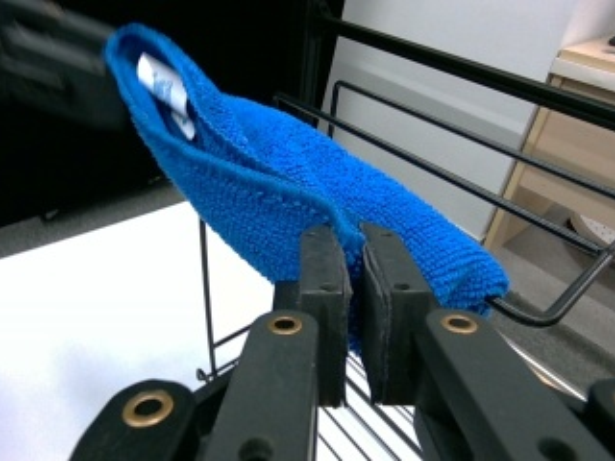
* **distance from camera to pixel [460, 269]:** 9.9 centimeters
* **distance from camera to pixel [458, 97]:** 137.7 centimeters
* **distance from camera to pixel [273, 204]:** 11.0 centimeters
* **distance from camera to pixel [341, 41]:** 166.4 centimeters
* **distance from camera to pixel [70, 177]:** 145.7 centimeters
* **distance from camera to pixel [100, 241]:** 52.6 centimeters
